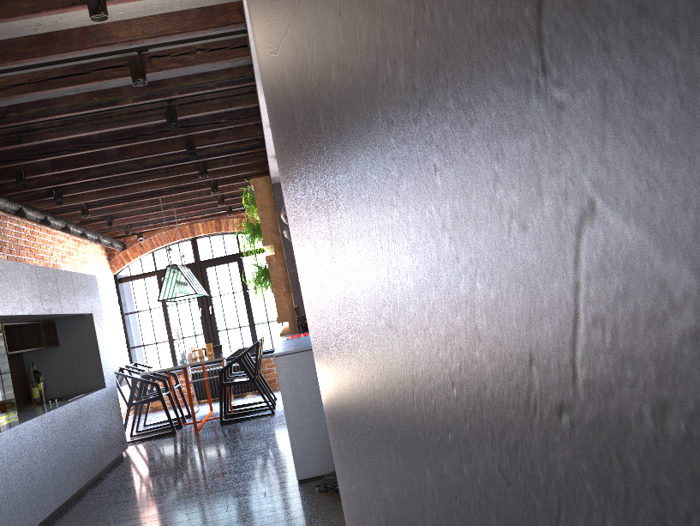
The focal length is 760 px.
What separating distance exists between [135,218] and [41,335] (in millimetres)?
3537

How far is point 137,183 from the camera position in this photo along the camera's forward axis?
7508 millimetres

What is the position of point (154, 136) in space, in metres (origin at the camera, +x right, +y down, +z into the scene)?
(-1.53, -0.99, 5.96)

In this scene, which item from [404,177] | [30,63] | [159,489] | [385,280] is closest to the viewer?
[404,177]

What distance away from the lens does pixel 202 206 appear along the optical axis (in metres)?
10.1

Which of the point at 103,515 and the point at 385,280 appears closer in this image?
the point at 385,280

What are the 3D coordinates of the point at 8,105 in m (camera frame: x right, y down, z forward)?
(-2.19, -1.01, 4.88)

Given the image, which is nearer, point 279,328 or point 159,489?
point 159,489

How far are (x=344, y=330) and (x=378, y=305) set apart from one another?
1.13ft

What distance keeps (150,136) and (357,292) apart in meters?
5.74

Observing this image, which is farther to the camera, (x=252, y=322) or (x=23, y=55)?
(x=252, y=322)

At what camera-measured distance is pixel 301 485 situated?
476cm

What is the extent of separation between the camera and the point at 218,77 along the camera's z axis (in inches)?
197

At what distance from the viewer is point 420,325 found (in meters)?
0.29

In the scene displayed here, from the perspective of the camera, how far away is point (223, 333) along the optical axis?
47.6 meters

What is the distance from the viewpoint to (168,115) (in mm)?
5377

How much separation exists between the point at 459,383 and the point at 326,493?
14.4ft

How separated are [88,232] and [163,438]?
114 inches

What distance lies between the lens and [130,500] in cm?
525

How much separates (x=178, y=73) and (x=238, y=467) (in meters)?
2.89

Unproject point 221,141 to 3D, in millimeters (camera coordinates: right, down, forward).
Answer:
(-1100, -1040, 6518)

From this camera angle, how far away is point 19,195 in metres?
7.36

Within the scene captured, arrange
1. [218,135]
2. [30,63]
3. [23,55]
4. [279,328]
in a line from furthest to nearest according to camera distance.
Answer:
[279,328], [218,135], [30,63], [23,55]
